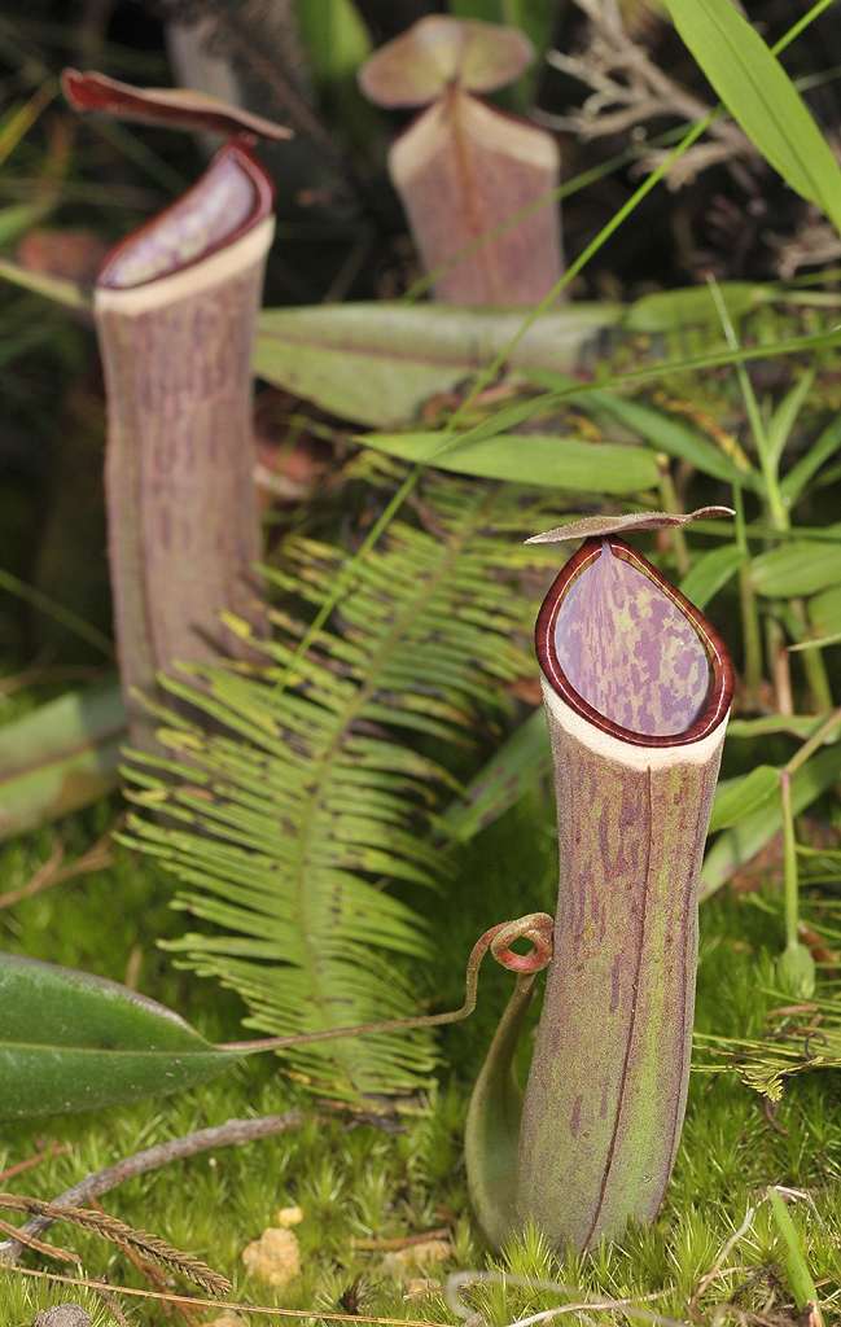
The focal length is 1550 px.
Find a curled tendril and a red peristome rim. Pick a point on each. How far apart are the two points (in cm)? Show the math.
Curled tendril: at (478, 953), depth ~ 26.5 cm
Red peristome rim: at (686, 608), depth ~ 26.1 cm
Gap across the image ~ 6.9 cm
Depth gap = 26.5 - 26.1 = 0.4 cm
Distance = sqrt(gap across the image**2 + depth gap**2) = sqrt(6.9**2 + 0.4**2) = 6.9 cm
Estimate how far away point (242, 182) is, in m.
0.38
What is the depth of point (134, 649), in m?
0.40
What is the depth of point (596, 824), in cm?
25.4
